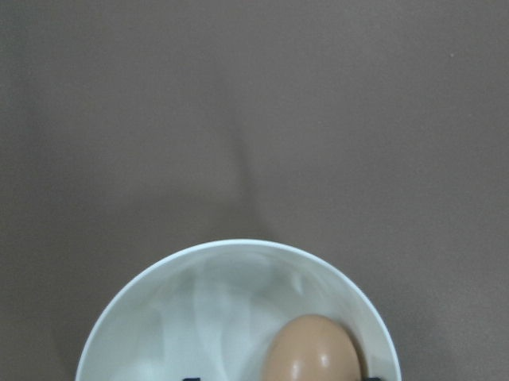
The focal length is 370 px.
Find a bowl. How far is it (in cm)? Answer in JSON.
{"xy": [202, 313], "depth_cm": 17.8}
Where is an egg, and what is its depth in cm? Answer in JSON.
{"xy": [312, 349], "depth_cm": 15.5}
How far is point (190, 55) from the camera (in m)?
0.18
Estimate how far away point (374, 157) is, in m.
0.19
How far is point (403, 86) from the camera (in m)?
0.19
